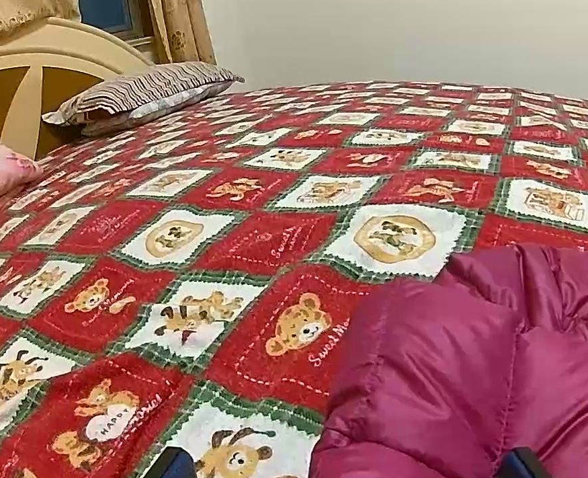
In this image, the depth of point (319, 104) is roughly 834 mm.
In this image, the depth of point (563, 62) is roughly 1473 mm.
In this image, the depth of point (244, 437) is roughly 148 mm.
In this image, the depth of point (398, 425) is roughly 97 mm.
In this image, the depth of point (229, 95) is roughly 1311 mm.
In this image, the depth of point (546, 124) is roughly 530 mm.
